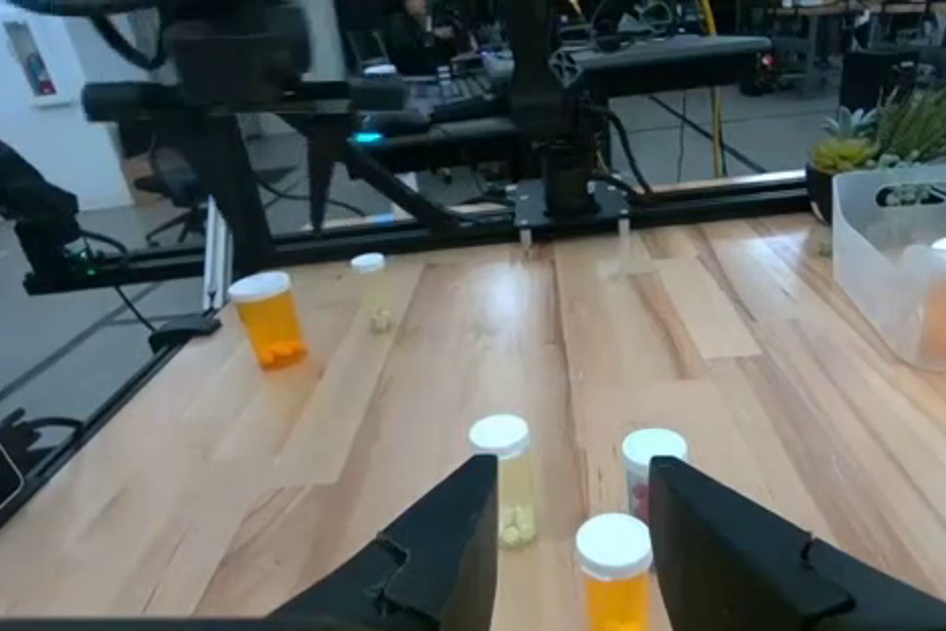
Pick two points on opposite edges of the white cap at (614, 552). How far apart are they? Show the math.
Actual size ≈ 2.3 cm
Endpoints: (614, 514), (614, 579)
Size in pixels = 579 - 514 = 65 px
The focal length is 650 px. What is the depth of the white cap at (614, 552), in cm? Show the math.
Distance from the camera = focal length * actual size / size in pixels = 650 * 2.3 / 65 = 23.0 cm
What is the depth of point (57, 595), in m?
0.31
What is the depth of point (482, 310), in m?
0.56
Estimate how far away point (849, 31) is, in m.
4.41
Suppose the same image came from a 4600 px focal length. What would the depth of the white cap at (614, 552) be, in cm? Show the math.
Distance from the camera = focal length * actual size / size in pixels = 4600 * 2.3 / 65 = 162.8 cm
